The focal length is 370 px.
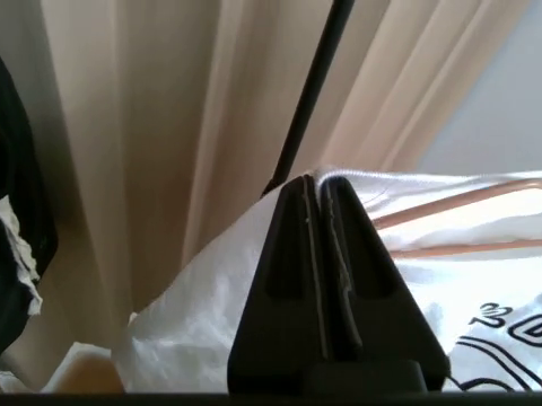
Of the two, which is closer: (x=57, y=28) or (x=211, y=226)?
(x=57, y=28)

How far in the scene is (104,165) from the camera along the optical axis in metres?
0.59

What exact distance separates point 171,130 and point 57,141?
0.543ft

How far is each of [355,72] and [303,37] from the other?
0.16 metres

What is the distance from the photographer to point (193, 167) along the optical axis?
26.88 inches

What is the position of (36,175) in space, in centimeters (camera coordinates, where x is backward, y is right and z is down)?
(-49.1, -30.8, -3.7)

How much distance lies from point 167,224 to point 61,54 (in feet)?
1.39

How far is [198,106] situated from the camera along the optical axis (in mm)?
594

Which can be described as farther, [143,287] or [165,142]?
[143,287]

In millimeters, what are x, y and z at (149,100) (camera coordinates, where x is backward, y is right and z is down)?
(-543, -178, -150)

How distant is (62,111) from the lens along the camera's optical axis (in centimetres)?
47.6

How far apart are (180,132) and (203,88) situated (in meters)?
0.09

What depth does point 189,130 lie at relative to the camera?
0.62m

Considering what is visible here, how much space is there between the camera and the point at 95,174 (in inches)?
23.05

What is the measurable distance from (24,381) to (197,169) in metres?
0.68

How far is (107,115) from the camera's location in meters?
0.53

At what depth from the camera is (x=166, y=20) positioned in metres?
0.47

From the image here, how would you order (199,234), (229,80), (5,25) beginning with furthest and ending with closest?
1. (199,234)
2. (229,80)
3. (5,25)

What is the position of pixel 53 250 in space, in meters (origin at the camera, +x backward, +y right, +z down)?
(-0.604, -0.352, 0.078)

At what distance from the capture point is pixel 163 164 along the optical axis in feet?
2.15

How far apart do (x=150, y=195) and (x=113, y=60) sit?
0.971 feet

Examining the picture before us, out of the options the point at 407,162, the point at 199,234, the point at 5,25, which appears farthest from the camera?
the point at 407,162

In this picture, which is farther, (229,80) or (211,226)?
(211,226)
